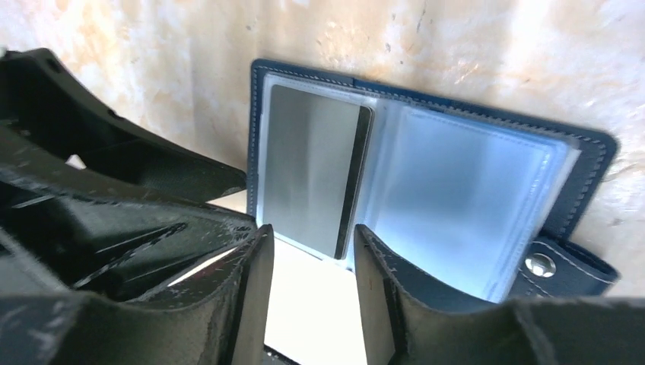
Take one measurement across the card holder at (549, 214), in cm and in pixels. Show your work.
Actual size ≈ 15.8 cm
Edge pixels: (248, 151), (576, 223)
Size in the image = sqrt((576 - 248)^2 + (223 - 151)^2) = 336 px
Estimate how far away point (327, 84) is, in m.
0.155
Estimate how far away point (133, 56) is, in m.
0.228
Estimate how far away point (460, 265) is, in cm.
14.3
